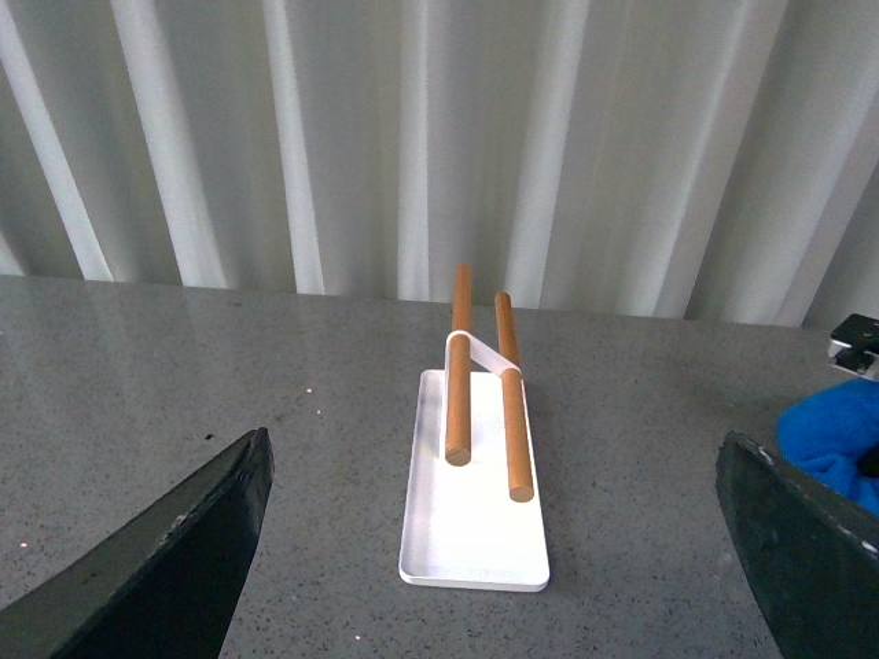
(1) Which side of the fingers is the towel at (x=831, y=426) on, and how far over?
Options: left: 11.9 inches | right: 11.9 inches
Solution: right: 11.9 inches
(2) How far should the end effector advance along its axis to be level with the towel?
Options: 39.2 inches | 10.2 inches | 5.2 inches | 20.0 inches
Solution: 10.2 inches
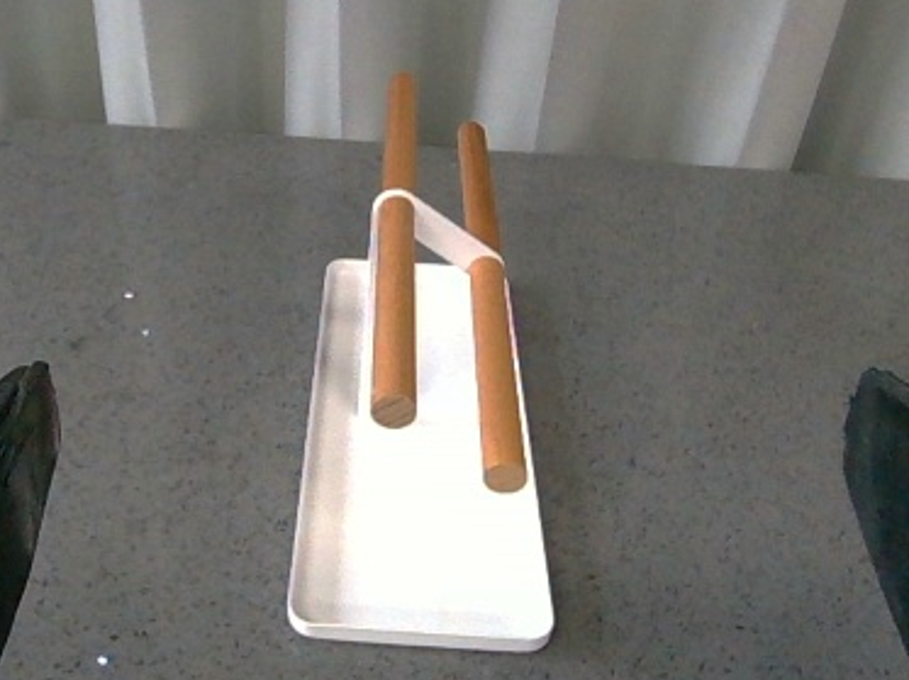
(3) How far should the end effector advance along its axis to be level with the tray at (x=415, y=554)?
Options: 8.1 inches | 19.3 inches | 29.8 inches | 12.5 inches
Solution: 8.1 inches
